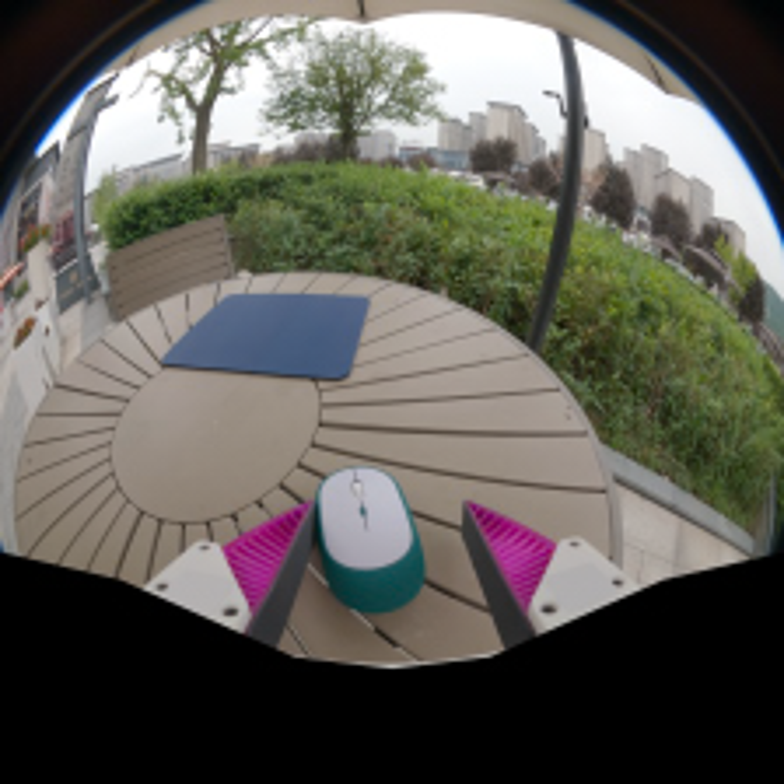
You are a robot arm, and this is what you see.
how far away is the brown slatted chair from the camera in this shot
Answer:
Roughly 775 mm from the viewpoint.
